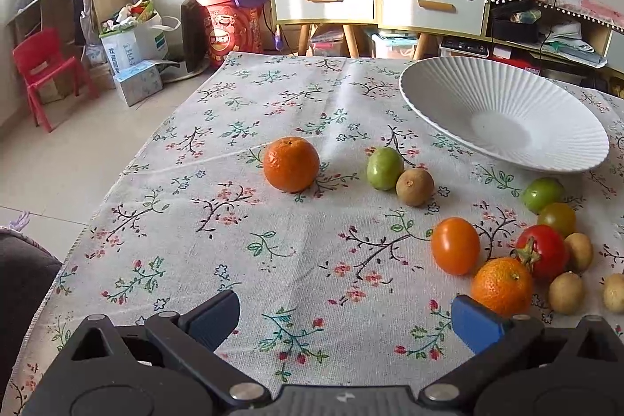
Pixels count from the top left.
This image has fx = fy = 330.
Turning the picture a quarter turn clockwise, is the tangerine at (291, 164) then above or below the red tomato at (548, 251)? above
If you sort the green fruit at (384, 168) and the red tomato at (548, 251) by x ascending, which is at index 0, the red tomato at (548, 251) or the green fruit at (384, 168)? the green fruit
